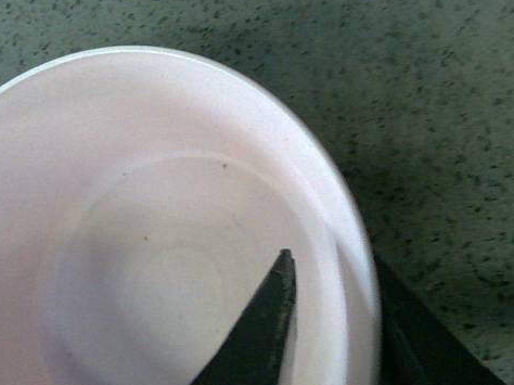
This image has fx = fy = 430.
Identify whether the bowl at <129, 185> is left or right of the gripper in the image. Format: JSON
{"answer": "left"}
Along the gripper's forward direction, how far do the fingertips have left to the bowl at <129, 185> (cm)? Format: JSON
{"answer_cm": 4.1}
